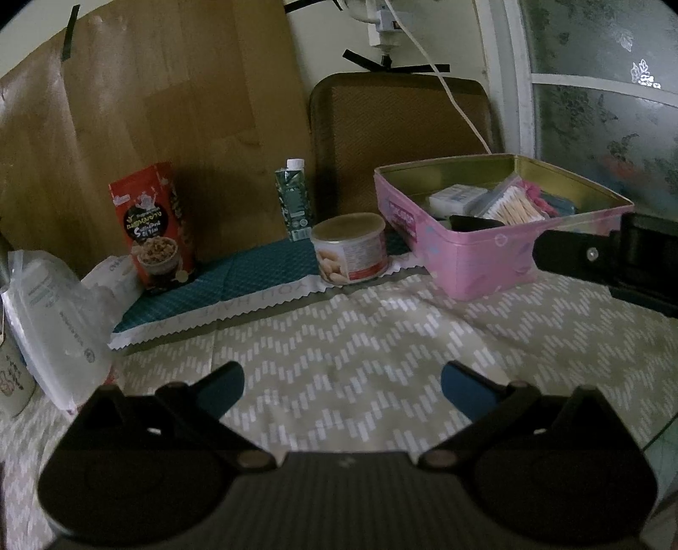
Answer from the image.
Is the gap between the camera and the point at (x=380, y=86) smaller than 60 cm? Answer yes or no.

yes

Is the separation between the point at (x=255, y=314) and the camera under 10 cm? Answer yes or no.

no

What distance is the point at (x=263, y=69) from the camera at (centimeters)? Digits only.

41.4

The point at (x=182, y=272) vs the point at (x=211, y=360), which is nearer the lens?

point at (x=211, y=360)

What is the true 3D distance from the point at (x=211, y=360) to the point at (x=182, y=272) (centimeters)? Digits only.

22.2

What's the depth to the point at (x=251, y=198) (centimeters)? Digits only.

52.0

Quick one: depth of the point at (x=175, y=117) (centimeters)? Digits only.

41.0

